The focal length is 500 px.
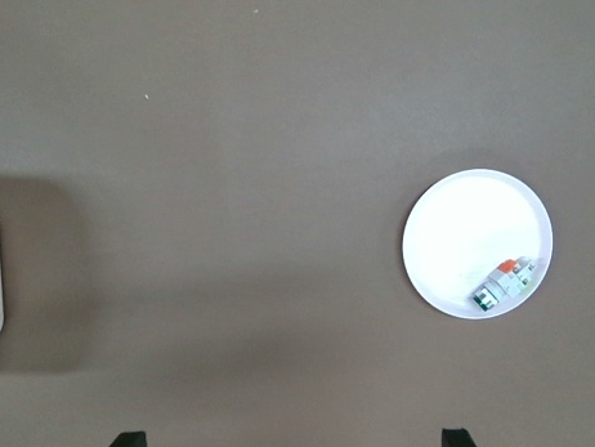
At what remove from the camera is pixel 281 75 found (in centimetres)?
61.6

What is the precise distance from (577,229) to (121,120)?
581 millimetres

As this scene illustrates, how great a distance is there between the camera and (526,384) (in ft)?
2.030

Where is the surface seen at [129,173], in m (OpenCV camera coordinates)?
(-0.207, -0.061, 0.636)

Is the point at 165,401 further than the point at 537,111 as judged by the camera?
Yes

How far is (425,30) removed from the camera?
0.601 meters

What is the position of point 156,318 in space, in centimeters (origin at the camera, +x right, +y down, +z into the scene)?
(-18.1, 12.3, 64.6)

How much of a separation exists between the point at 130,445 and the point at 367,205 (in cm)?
50.5

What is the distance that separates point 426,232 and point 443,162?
88 mm

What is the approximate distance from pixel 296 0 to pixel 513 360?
521 mm

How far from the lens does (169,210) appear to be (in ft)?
2.085

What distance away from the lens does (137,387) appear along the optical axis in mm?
653

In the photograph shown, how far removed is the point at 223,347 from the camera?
25.29 inches

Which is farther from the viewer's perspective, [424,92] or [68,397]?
[68,397]

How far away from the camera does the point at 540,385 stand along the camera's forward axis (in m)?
0.618

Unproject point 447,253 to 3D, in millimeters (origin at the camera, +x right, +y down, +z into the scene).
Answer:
(187, 37, 610)

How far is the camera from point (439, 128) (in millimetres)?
607

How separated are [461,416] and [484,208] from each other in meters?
0.275

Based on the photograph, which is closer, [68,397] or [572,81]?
[572,81]

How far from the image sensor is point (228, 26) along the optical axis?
0.616 meters

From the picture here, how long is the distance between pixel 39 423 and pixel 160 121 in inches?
16.96
